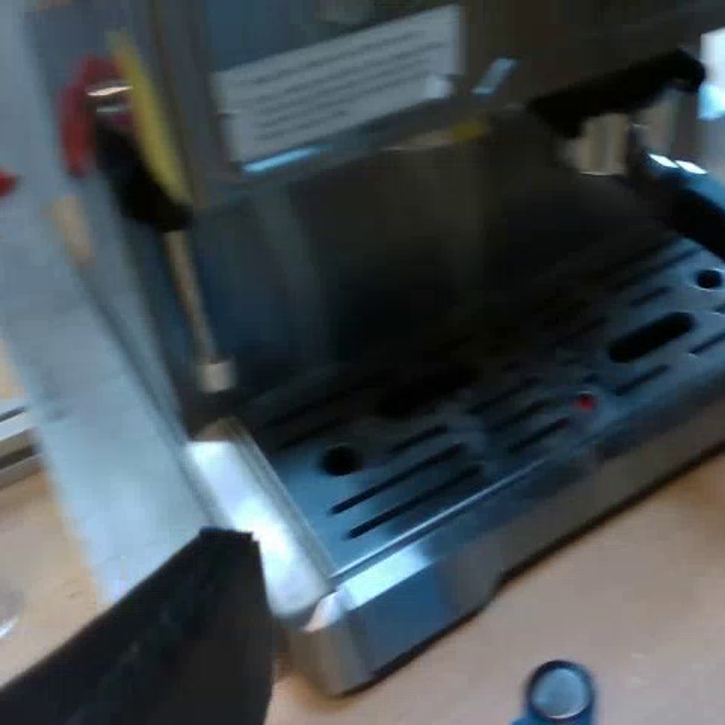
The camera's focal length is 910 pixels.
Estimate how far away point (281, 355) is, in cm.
43.3
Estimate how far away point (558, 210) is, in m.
0.489
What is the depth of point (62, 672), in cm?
8.3
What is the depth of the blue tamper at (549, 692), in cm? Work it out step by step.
True size ≈ 2.8 cm
Opposite edges: (524, 692), (595, 692)
Apparent size = 595 − 524 = 71 px
Distance from the camera = focal length × true size / apparent size = 910 × 2.8 / 71 = 35.9 cm
